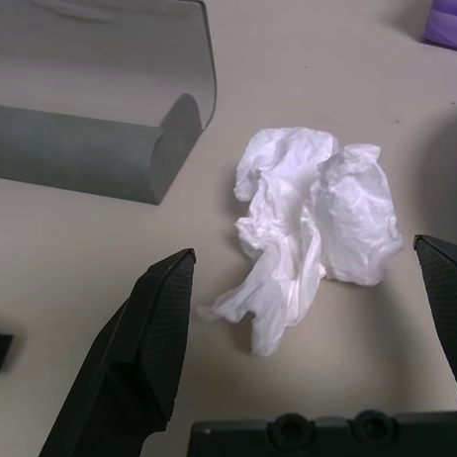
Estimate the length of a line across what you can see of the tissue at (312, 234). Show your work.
Physical span ≈ 7.5 cm
Edges: (290, 326), (336, 140)
Span in pixels = √((336 − 290)² + (326 − 140)²) = 192 px
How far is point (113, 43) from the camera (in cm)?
23.1
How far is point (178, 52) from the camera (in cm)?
22.5
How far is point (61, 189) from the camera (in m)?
0.176
